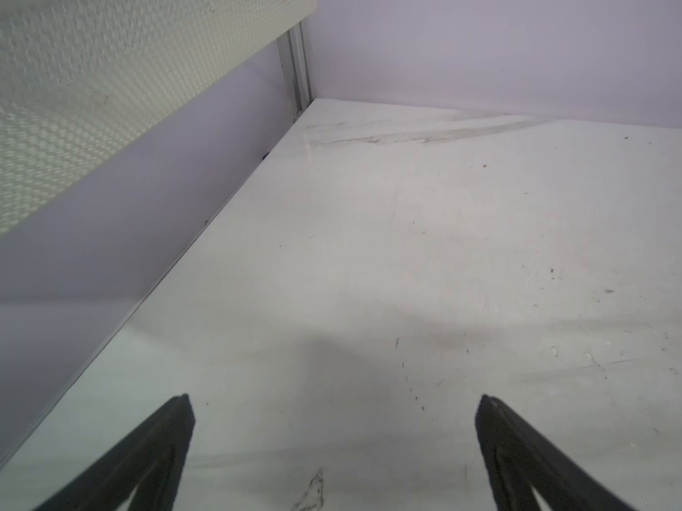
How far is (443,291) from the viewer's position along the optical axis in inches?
8.50

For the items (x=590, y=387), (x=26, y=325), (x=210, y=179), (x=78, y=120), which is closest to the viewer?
(x=78, y=120)

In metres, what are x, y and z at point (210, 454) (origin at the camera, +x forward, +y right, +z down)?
(0.167, -0.076, 0.108)

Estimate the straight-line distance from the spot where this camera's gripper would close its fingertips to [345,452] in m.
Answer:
0.09

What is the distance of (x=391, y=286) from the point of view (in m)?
0.22

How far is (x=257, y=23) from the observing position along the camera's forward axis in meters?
0.16

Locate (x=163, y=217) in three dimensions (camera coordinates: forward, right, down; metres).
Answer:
(0.280, -0.174, -0.035)

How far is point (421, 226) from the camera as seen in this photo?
0.26 meters

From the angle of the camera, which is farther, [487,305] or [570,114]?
[570,114]

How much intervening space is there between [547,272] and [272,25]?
0.25 meters

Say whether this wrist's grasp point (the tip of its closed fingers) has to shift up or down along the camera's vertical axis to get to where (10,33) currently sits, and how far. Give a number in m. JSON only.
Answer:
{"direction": "up", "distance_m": 0.099}

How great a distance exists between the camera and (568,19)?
11.91 inches

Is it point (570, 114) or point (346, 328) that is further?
point (570, 114)

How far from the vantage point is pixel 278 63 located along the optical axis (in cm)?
40.0

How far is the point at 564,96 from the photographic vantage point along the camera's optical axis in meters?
0.35

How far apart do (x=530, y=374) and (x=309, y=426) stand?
136 mm

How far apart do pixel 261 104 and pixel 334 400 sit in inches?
13.96

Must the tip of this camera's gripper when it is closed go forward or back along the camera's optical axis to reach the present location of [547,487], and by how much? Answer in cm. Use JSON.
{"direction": "back", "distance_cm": 2.8}

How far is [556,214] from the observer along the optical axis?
25.0 cm

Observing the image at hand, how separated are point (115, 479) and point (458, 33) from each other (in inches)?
17.79

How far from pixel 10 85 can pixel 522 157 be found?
1.185 ft

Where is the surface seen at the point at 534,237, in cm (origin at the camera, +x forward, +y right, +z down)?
(23.7, 15.8, -1.4)

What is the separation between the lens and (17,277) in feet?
0.64

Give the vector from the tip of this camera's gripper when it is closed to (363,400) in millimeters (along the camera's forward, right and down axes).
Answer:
(82, 15, 33)

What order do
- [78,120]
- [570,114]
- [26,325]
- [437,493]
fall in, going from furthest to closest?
1. [570,114]
2. [26,325]
3. [437,493]
4. [78,120]

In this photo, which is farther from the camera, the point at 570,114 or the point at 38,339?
the point at 570,114

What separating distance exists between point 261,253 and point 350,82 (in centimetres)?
31.4
